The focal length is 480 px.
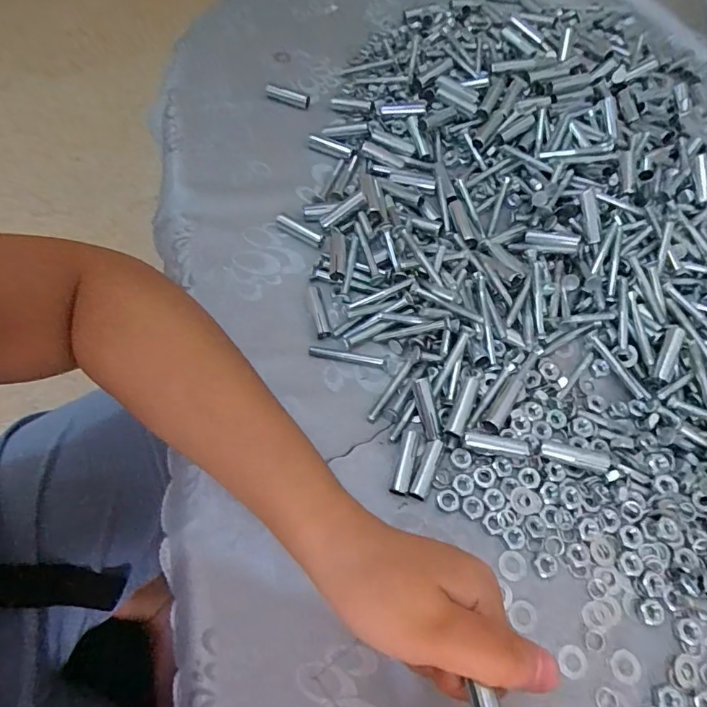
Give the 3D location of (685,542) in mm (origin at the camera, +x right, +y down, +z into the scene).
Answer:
(198, 113, 287)

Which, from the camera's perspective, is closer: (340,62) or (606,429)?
(606,429)

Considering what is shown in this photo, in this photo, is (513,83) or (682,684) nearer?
(682,684)

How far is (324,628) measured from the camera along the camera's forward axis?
25.6 centimetres

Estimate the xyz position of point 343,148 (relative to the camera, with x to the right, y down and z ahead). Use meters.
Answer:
(-0.009, -0.176, 0.413)

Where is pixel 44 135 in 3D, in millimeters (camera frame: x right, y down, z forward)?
(-851, -600, 1325)

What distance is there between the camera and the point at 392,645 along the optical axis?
0.200 meters

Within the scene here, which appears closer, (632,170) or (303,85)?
(632,170)

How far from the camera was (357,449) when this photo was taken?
0.304 metres

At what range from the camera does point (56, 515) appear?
0.422m

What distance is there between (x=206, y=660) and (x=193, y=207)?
0.310 m

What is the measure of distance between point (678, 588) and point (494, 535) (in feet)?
0.347

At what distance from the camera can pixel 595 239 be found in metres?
0.367

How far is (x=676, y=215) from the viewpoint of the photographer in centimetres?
35.2

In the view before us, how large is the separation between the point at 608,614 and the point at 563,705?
0.176ft

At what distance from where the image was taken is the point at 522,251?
37.7 cm

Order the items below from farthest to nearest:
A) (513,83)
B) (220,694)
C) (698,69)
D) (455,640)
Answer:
(698,69), (513,83), (220,694), (455,640)

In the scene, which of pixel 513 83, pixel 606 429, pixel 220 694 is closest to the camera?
pixel 220 694

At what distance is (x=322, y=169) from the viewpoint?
0.409 meters

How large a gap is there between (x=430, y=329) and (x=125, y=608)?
0.405m

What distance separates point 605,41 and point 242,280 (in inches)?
17.31

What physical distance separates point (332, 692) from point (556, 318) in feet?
0.894

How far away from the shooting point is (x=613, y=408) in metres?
0.324
